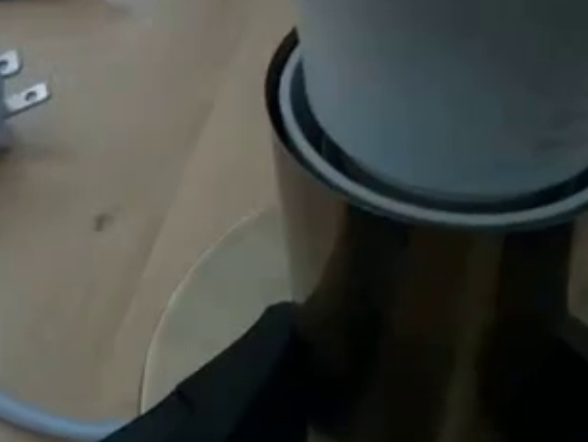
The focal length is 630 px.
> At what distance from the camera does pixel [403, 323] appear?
Close to 7.3 centimetres.
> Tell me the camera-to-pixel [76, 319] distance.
Maybe 14.0 centimetres.
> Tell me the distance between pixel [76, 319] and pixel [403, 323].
They're about 9.0 centimetres apart.
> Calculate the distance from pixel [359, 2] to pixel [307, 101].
Roughly 1.8 centimetres in a straight line.
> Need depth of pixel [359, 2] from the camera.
Its depth is about 5.2 centimetres.
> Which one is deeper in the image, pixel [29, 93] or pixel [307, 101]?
Looks like pixel [29, 93].
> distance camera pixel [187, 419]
I'd estimate 6.8 centimetres.
